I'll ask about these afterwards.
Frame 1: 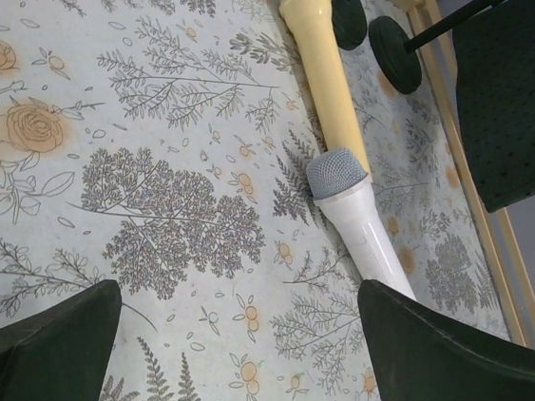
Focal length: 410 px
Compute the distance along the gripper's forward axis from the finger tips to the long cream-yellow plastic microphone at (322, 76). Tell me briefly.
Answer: The long cream-yellow plastic microphone at (322, 76) is 26.3 cm ahead.
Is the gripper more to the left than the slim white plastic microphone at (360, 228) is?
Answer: yes
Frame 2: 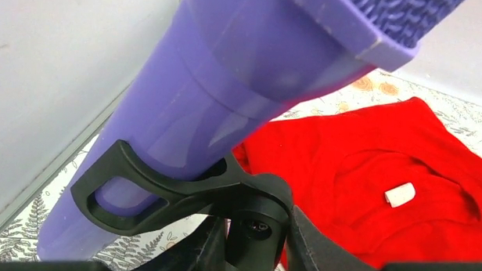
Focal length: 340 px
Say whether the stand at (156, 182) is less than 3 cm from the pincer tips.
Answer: no
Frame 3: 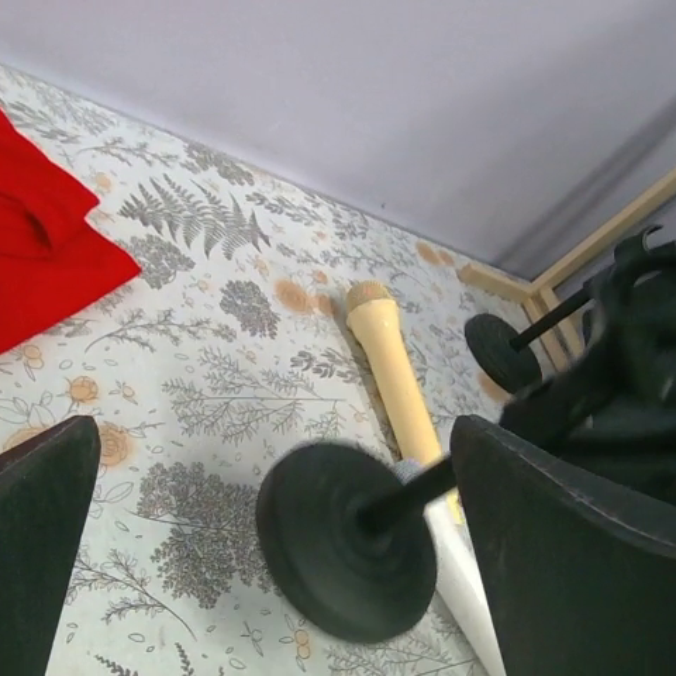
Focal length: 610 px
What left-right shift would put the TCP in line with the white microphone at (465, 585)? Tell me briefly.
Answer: For the white microphone at (465, 585): 12.7 cm right.
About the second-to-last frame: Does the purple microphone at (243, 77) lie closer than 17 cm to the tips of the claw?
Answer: yes
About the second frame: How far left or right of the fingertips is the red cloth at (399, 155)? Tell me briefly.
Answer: I'd say 14.1 cm right.
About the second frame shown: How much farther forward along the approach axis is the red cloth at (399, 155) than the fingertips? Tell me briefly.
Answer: The red cloth at (399, 155): 14.9 cm.
